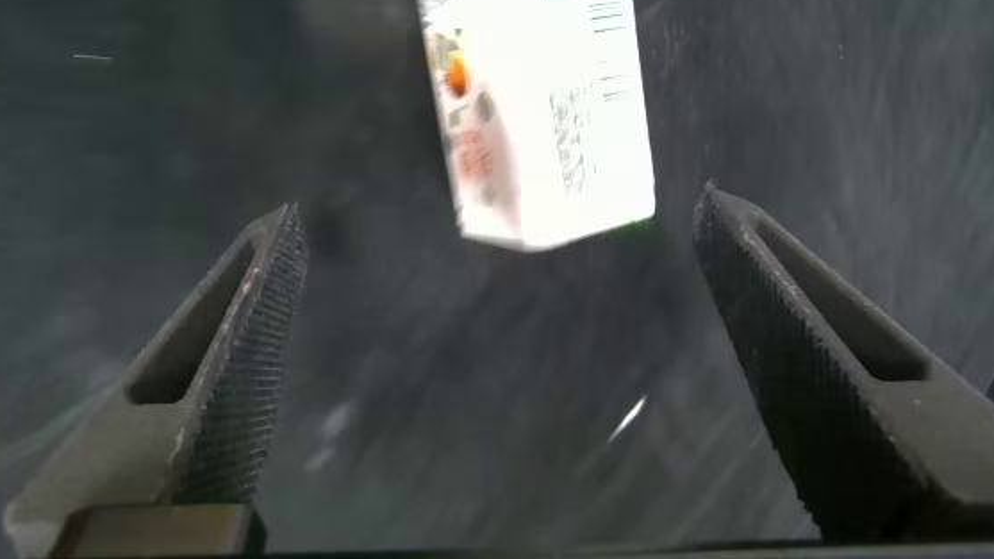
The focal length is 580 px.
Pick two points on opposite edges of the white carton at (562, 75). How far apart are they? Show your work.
Real span ~ 5.3 cm
Edges: (434, 90), (640, 66)
Span in pixels = sqrt((640 - 434)**2 + (90 - 66)**2) = 207 px
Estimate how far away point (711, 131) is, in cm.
21.2
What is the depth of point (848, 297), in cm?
9.0
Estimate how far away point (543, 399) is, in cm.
19.2
